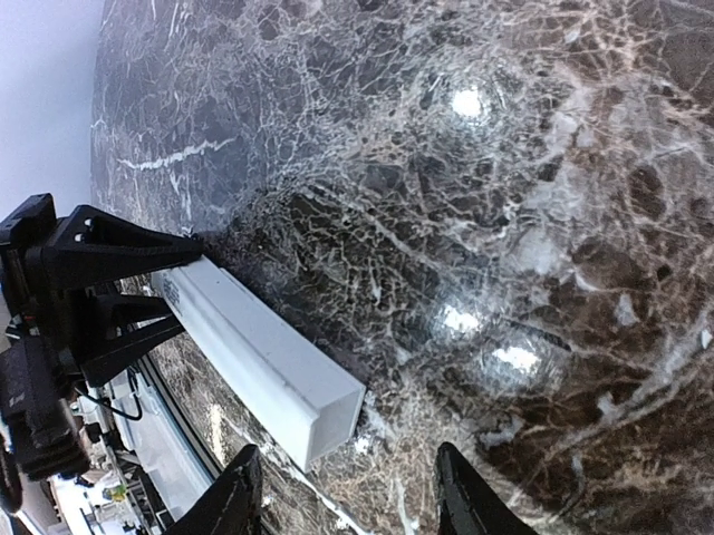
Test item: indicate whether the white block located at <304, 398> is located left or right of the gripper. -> left
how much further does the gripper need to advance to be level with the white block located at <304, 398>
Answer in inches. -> approx. 0.9 in
